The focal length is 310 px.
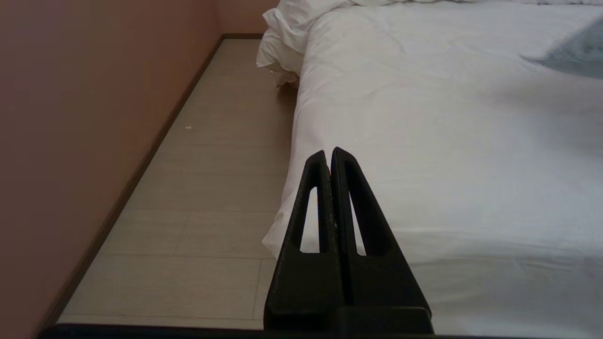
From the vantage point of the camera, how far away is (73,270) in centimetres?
95.2

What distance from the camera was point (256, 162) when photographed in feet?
4.510

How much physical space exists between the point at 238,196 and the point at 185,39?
1.096 m

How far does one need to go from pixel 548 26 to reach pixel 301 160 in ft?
3.356

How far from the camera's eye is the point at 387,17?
1.020 metres

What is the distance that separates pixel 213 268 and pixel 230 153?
1.918 ft

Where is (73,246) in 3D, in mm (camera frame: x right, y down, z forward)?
(-724, 230, 953)

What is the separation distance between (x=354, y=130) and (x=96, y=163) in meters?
0.950

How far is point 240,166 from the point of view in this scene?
1.355 metres

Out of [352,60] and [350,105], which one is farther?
[352,60]

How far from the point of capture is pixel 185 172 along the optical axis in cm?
132.7

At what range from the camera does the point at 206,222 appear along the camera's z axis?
1134 mm

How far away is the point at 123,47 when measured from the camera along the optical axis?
119.3cm

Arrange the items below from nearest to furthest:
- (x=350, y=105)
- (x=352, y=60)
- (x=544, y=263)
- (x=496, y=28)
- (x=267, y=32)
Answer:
1. (x=544, y=263)
2. (x=350, y=105)
3. (x=352, y=60)
4. (x=496, y=28)
5. (x=267, y=32)

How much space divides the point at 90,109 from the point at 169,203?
0.427 m

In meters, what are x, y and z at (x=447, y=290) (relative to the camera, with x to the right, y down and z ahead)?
(0.231, 0.186, 0.478)

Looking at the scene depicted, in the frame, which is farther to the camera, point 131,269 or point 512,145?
point 131,269

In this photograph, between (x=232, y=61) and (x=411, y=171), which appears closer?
(x=411, y=171)

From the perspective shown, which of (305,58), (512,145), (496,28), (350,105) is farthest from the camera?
(496,28)

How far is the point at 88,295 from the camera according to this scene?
0.940 meters

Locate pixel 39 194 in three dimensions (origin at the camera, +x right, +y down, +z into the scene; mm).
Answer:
(-726, 59, 833)

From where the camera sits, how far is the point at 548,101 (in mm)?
628

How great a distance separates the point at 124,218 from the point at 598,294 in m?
1.313
